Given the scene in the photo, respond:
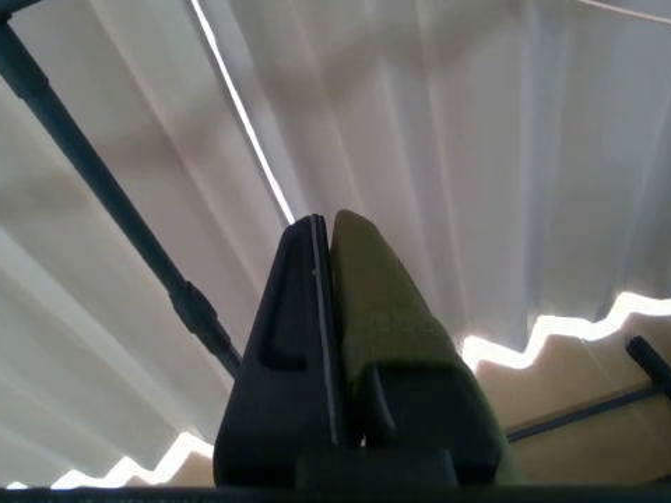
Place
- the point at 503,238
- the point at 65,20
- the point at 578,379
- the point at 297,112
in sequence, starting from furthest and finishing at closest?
the point at 578,379 > the point at 503,238 > the point at 297,112 > the point at 65,20

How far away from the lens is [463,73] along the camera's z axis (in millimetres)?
647

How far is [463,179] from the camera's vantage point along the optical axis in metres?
0.774

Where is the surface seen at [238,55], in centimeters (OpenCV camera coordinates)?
(-11.9, -23.9, 54.2)

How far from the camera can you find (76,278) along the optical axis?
2.380ft

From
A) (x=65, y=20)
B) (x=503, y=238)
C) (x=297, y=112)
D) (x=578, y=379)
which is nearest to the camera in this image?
(x=65, y=20)

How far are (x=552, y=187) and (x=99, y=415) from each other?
3.448 ft

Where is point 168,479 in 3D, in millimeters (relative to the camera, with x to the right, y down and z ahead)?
(-434, 592, 1136)

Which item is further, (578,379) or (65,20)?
(578,379)

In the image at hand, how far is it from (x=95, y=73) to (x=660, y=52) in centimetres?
77.9

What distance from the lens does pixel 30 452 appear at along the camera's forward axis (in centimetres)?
103.9

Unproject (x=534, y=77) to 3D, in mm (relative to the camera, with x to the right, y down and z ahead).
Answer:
(278, -246, 668)

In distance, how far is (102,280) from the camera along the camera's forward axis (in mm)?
743

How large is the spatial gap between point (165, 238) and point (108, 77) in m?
0.256

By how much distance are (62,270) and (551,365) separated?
3.486ft

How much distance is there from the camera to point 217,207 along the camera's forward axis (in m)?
0.704

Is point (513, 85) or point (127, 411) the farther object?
point (127, 411)

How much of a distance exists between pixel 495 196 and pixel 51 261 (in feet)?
2.440

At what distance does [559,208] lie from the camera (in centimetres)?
87.2

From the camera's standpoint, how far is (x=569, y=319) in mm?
1111

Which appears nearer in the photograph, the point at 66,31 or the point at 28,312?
the point at 66,31

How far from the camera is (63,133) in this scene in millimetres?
297

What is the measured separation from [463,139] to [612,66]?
0.752 feet
